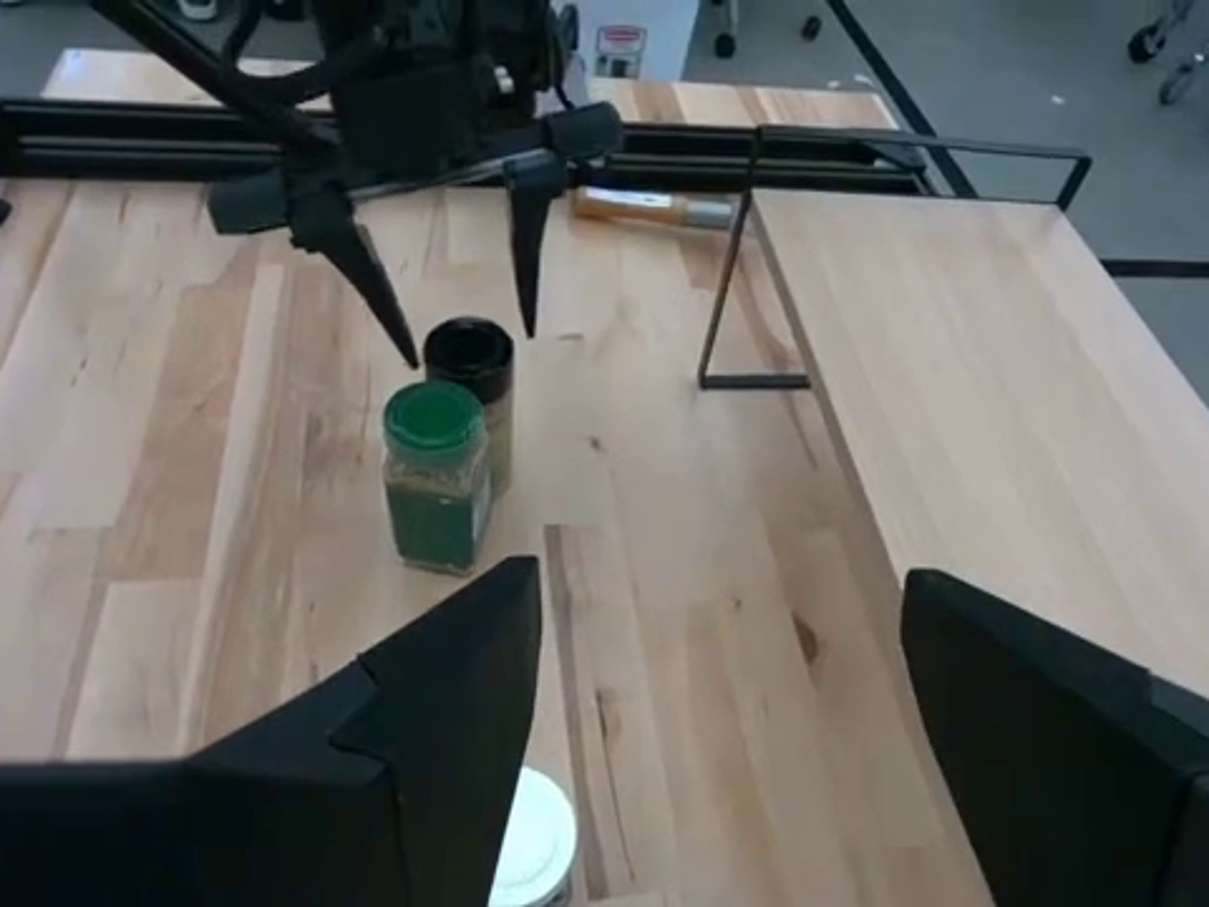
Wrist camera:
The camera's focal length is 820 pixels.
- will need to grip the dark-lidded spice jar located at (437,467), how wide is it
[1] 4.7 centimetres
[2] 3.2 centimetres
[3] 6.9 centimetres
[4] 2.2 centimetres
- 1
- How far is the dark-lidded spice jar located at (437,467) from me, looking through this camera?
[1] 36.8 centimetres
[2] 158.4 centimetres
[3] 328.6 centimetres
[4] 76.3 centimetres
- 1
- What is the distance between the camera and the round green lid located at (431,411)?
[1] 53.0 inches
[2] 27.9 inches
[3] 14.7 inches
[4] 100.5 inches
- 3
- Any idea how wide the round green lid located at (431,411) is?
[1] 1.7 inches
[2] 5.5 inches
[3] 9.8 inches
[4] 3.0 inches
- 1
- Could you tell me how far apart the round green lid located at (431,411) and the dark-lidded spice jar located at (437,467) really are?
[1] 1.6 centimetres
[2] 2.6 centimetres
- 2
